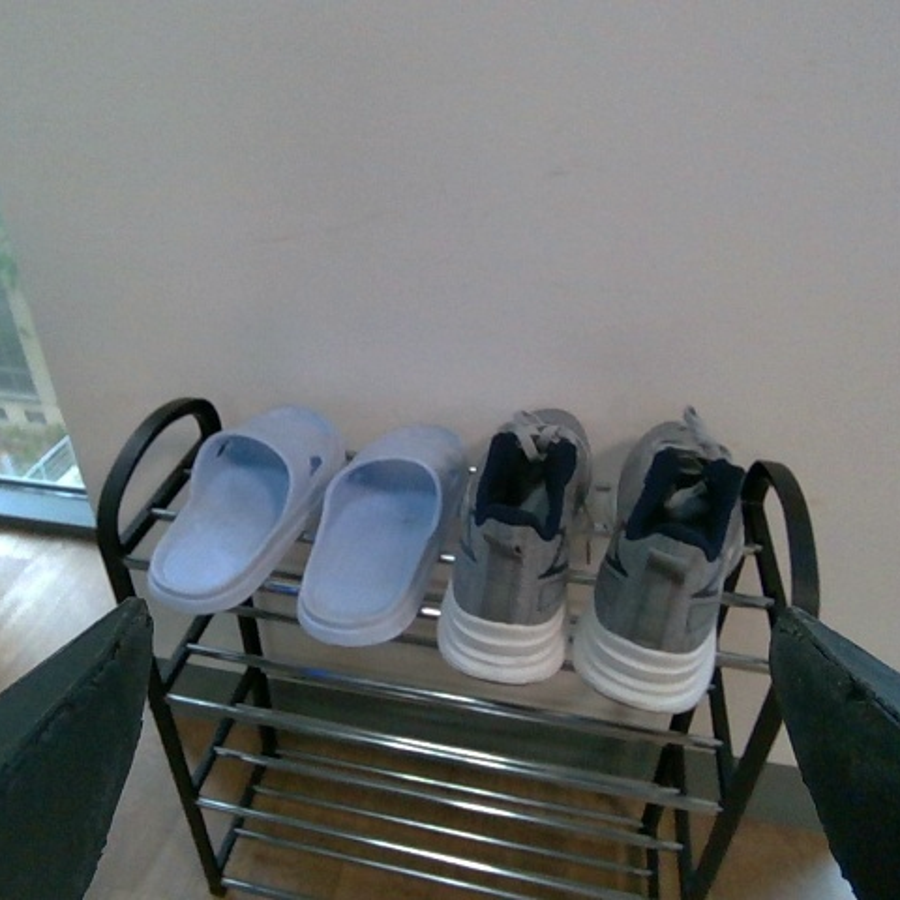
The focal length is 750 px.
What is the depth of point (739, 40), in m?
0.46
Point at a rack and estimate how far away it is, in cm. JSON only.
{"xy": [473, 792], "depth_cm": 84.8}
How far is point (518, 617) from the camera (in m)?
0.46
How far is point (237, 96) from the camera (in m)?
0.53
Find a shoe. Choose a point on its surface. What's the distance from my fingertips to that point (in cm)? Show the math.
Where the fingertips would meet: pixel (460, 626), depth ≈ 10.0 cm
Shoe: pixel (503, 600), depth ≈ 45.6 cm
Forward = object depth - fingertip depth = 45.6 - 10.0 = 35.6 cm
Right of the fingertips ≈ 5.4 cm
Down from the fingertips ≈ 6.4 cm
Total distance = √(forward² + right² + down²) = √(35.6² + 5.4² + 6.4²) = 36.6 cm
